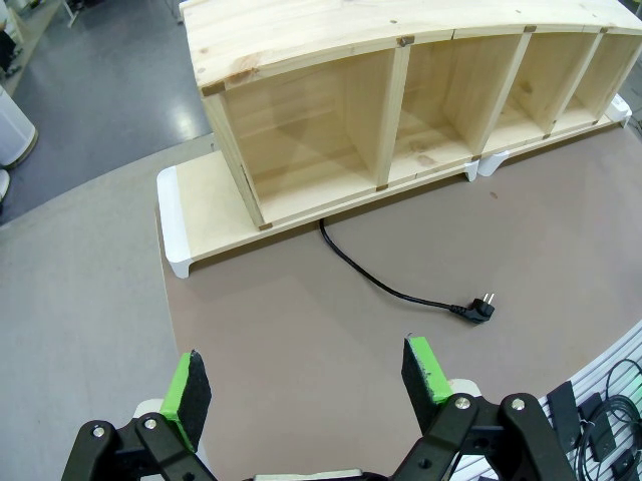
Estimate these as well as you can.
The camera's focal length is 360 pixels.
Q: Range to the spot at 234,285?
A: 0.571 meters
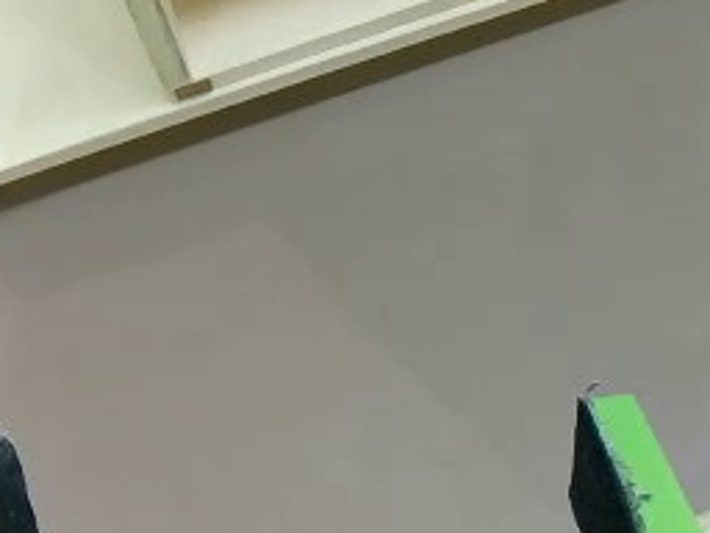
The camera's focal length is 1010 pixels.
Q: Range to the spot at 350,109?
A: 0.591 meters
